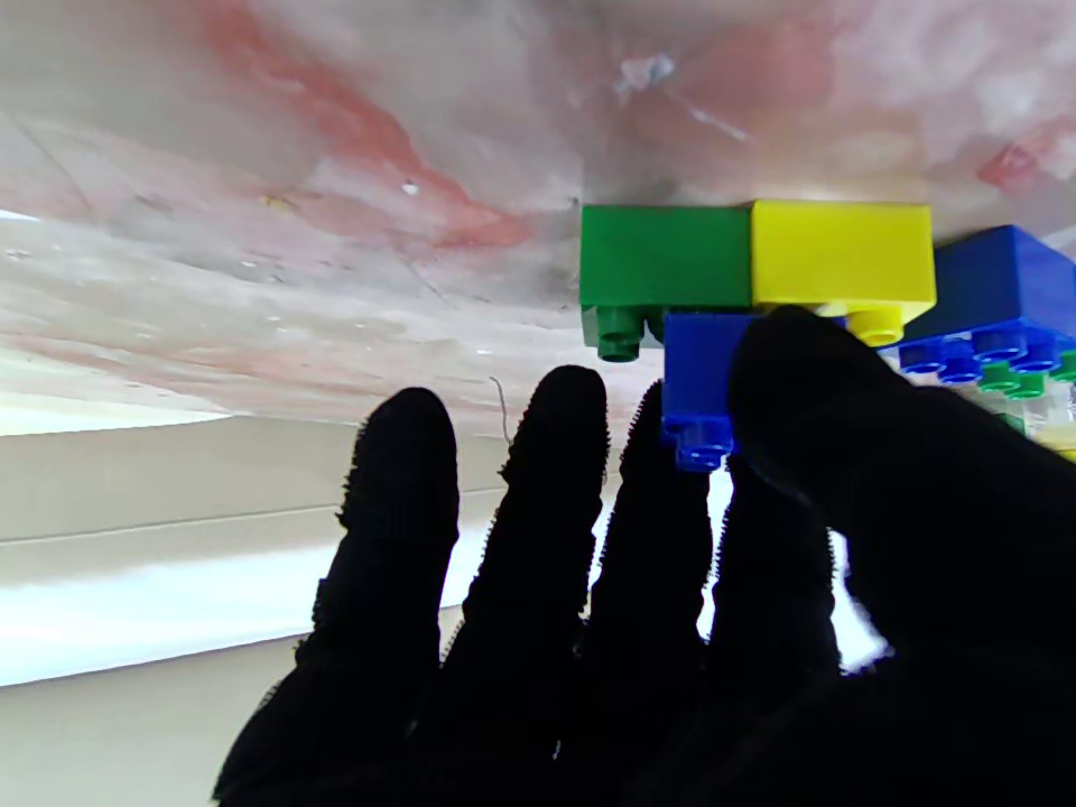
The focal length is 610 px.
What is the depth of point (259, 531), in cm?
37.8
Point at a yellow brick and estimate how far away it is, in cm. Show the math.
Pixel: (842, 253)
Edges: (752, 270), (932, 275)
Size in pixels = sqrt((932 - 752)^2 + (275 - 270)^2) = 180 px
Actual size ≈ 3.3 cm
Depth = focal length * actual size / size in pixels = 610 * 3.3 / 180 = 11.2 cm
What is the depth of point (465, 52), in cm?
7.8
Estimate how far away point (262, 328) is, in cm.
20.5
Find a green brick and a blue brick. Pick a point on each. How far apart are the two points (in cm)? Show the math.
Green brick: pixel (662, 253), depth ≈ 11.4 cm
Blue brick: pixel (703, 334), depth ≈ 10.9 cm
Offset in the image plane ≈ 1.7 cm
Depth offset = 11.4 - 10.9 = 0.5 cm
Total distance = sqrt(offset in the image plane^2 + depth offset^2) = sqrt(1.7^2 + 0.5^2) = 1.8 cm
